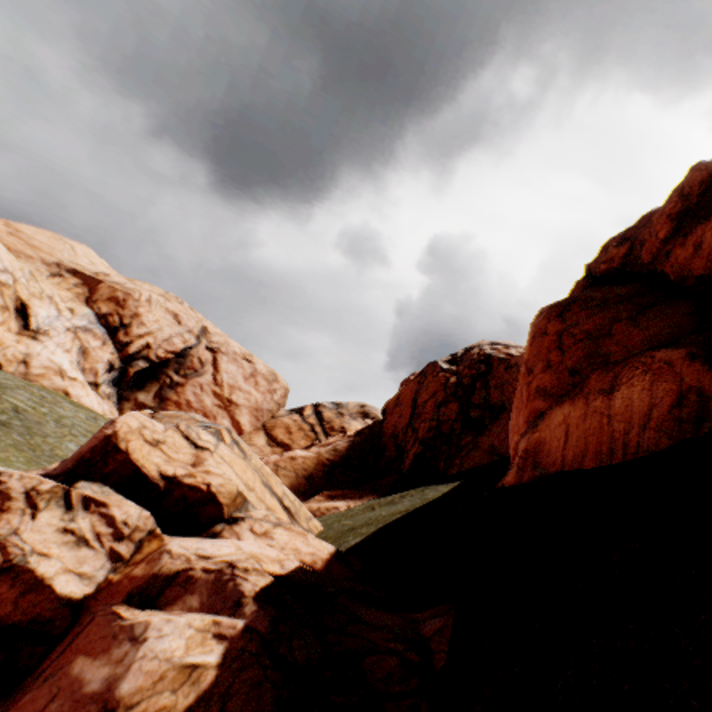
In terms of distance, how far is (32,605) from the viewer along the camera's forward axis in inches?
442

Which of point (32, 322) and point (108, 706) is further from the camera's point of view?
point (32, 322)

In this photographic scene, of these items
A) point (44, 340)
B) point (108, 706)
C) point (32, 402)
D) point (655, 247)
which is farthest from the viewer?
point (44, 340)

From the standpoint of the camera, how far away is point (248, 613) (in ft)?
30.5

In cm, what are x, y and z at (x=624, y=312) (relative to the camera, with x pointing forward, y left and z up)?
(1505, -798, 125)

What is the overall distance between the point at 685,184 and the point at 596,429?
7452mm

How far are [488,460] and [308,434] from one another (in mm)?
37618

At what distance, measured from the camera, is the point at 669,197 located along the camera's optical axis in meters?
14.7

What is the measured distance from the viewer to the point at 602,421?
44.2ft

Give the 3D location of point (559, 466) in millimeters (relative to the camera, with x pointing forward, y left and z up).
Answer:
(14441, -5828, -3191)

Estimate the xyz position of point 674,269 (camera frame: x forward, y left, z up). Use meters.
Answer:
(14.45, -9.06, 2.42)

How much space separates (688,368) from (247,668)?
38.3 feet

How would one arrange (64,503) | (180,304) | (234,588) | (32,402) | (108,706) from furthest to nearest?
(180,304) → (32,402) → (64,503) → (234,588) → (108,706)

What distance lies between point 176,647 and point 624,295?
588 inches

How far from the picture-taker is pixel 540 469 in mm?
14935

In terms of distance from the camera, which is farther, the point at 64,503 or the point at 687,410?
the point at 64,503

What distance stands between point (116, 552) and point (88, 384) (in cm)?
4316

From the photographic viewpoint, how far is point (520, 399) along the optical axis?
17778 mm

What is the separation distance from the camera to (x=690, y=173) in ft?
47.1

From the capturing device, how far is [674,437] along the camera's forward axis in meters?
12.3

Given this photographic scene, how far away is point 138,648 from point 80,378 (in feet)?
151

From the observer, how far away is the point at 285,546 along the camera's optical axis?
1604 centimetres
